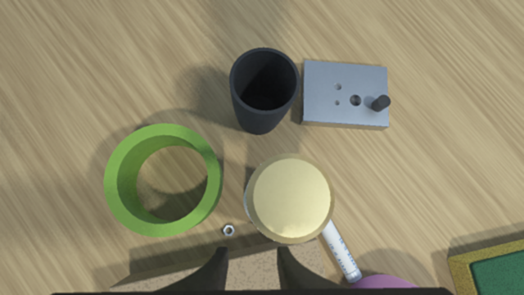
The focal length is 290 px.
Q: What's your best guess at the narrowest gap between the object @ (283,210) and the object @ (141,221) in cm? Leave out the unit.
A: 2.3
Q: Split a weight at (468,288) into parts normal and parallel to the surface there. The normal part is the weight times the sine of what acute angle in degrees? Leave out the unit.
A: 0
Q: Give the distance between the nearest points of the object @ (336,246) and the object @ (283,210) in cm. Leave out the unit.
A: 1.0
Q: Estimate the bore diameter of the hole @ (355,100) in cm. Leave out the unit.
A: 1.3
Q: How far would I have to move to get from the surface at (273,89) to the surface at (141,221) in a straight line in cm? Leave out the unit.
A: 17.2
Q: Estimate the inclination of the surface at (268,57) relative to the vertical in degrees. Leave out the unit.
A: 1
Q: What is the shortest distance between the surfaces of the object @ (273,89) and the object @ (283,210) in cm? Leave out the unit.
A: 3.8
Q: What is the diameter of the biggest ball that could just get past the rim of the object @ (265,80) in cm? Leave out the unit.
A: 5.0
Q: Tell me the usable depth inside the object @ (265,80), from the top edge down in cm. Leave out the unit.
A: 8.6
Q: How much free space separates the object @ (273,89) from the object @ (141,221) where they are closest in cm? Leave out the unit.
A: 3.7
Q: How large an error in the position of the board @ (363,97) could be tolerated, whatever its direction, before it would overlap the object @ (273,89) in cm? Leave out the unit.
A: 2.1
